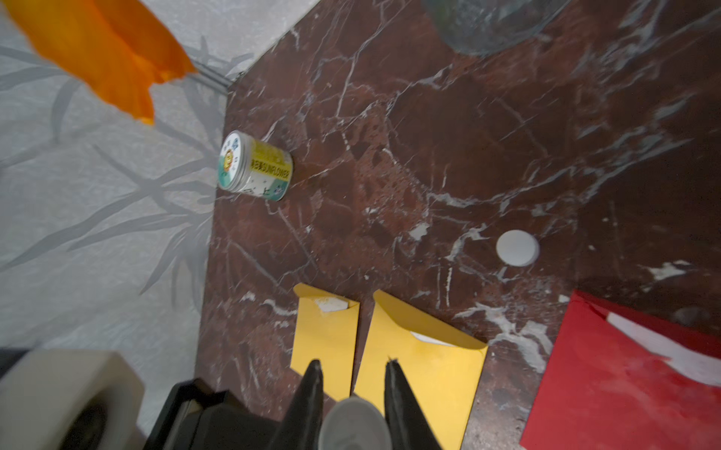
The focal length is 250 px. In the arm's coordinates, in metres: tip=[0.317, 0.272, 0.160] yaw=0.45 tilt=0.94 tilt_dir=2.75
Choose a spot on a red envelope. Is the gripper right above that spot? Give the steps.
Red envelope: pixel (623, 374)
Spot straight below the gripper: (479, 321)
Error right in the image ≈ 0.079 m
Error up in the image ≈ -0.019 m
Image right, in the arm's axes = (cos(yaw), sin(yaw)) = (cos(0.45), sin(0.45)) = (0.900, 0.435)
Image up, in the arm's axes = (-sin(yaw), cos(yaw)) = (-0.435, 0.900)
Move = error right · image right + error up · image up = 0.079 · (0.900, 0.435) + (-0.019) · (-0.435, 0.900) = (0.079, 0.017) m
Target = tip + move = (0.317, 0.272) + (0.079, 0.017) = (0.396, 0.289) m
Length of the move = √(0.079² + 0.017²) = 0.081 m
Lined up (within 0.02 m)? 0.081 ≥ 0.02, so no
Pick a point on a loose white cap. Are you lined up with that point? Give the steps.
Loose white cap: pixel (518, 247)
Spot straight below the gripper: (479, 321)
Error right in the image ≈ 0.036 m
Error up in the image ≈ 0.053 m
Image right, in the arm's axes = (cos(yaw), sin(yaw)) = (cos(0.45), sin(0.45)) = (0.900, 0.435)
Image up, in the arm's axes = (-sin(yaw), cos(yaw)) = (-0.435, 0.900)
Move = error right · image right + error up · image up = 0.036 · (0.900, 0.435) + 0.053 · (-0.435, 0.900) = (0.009, 0.063) m
Target = tip + move = (0.317, 0.272) + (0.009, 0.063) = (0.326, 0.335) m
Length of the move = √(0.009² + 0.063²) = 0.064 m
Lined up (within 0.02 m)? 0.064 ≥ 0.02, so no
